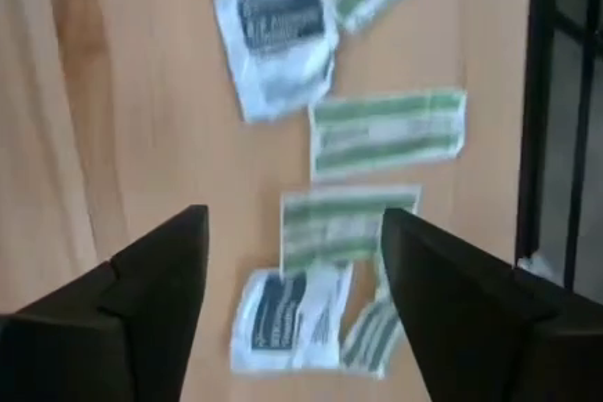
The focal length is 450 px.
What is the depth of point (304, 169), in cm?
19.2
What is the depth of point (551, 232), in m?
0.28
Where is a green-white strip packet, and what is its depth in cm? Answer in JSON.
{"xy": [375, 133], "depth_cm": 20.3}
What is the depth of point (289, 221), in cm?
19.4
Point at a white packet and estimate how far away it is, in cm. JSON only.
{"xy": [277, 24], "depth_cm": 17.1}
